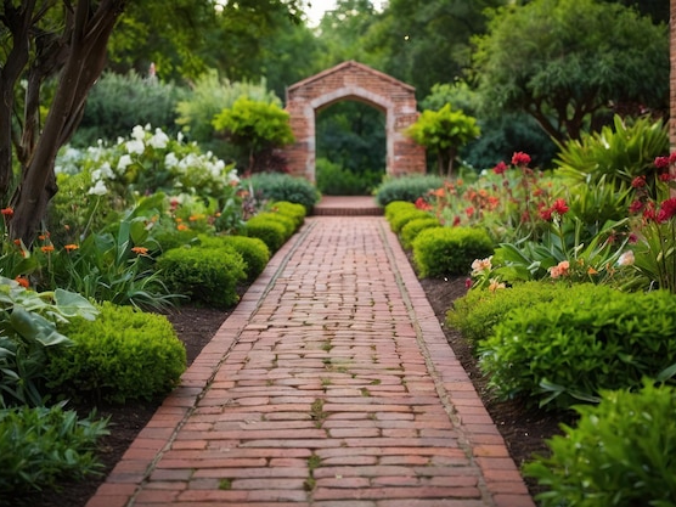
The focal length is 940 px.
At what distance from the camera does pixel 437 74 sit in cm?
3037

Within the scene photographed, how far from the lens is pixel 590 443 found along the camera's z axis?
10.3 feet

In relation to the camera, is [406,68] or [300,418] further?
[406,68]

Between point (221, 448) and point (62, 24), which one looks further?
point (62, 24)

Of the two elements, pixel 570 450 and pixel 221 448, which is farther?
pixel 221 448

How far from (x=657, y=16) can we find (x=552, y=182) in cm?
1451

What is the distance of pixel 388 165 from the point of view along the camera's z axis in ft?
77.7

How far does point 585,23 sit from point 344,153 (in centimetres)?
1185

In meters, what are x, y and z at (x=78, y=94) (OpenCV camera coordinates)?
(-2.08, -1.28, 7.55)

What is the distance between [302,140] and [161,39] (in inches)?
368

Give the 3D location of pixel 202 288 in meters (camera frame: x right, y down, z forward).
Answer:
(-1.12, 0.29, 7.79)

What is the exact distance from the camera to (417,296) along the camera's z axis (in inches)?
335

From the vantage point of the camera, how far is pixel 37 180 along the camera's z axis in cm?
723

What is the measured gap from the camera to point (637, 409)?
3.19m

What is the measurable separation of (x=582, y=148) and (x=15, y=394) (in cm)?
795

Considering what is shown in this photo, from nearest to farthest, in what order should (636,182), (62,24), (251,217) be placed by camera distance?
1. (636,182)
2. (62,24)
3. (251,217)

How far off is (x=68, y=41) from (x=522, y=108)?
14536 millimetres

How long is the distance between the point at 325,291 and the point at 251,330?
1.98 meters

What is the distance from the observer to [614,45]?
19.3 meters

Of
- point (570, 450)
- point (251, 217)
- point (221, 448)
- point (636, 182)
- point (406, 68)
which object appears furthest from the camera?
point (406, 68)

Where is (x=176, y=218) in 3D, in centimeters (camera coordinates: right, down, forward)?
(-170, -37, 994)

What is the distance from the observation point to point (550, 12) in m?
19.8

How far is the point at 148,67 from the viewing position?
34041 millimetres
